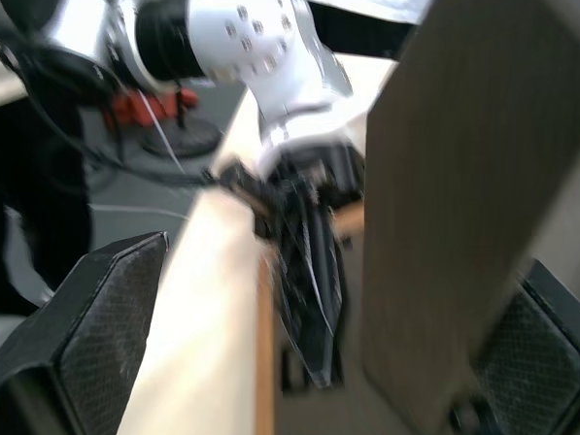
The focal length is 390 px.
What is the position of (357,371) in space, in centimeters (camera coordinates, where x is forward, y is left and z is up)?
(12.5, -2.2, -5.0)

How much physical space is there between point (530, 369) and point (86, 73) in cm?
27.9

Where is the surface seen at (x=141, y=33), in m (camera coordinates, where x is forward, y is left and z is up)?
(0.243, 0.096, 0.119)

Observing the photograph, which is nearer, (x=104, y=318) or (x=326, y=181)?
(x=104, y=318)

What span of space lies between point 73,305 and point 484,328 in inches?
2.99

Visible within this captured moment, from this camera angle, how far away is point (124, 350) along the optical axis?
0.07 m

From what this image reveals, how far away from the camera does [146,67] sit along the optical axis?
253mm

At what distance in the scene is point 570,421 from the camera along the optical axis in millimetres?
61

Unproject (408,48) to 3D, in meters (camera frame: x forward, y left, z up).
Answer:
(0.072, -0.022, 0.032)

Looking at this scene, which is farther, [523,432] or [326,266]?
[326,266]

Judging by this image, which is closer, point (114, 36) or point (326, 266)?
point (326, 266)

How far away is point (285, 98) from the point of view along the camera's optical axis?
22.9cm

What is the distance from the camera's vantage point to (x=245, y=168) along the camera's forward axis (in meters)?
0.18

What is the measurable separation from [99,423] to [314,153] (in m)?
0.14

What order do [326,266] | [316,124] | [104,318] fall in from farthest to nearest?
[316,124]
[326,266]
[104,318]

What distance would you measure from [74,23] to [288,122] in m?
0.16

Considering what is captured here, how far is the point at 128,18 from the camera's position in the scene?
245 mm

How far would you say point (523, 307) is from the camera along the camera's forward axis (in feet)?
0.22

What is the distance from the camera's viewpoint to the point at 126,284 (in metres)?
0.07

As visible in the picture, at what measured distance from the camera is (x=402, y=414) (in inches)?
4.40

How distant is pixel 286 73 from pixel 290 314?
0.485 ft

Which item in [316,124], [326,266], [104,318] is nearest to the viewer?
[104,318]

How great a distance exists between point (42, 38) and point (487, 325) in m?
0.28
